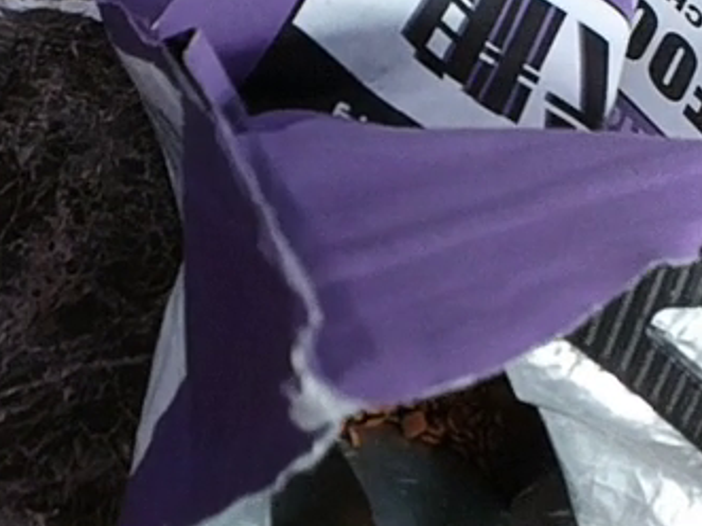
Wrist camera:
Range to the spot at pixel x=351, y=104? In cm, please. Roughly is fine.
11
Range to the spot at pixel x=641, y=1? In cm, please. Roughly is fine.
17
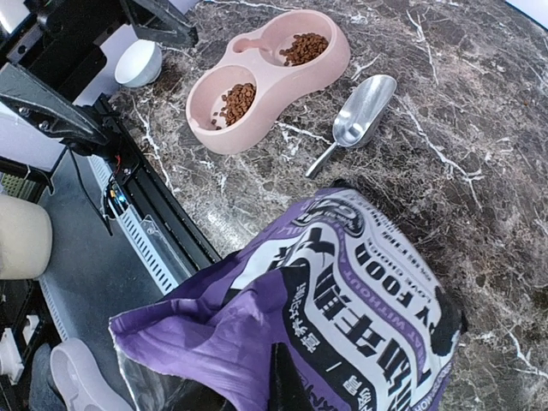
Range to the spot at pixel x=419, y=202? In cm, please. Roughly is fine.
35
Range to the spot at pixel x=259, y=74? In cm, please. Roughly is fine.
42
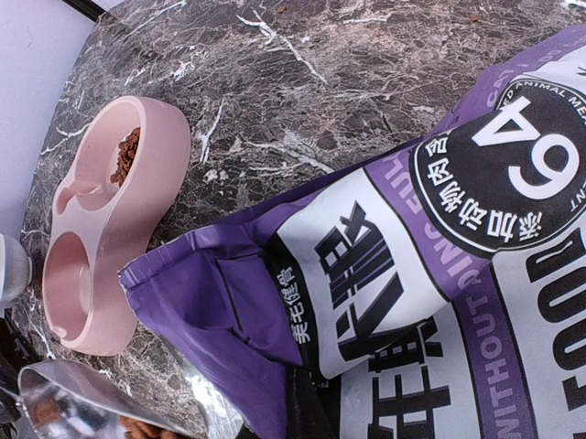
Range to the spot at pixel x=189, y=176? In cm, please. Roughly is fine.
29
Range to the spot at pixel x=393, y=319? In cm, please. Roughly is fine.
9
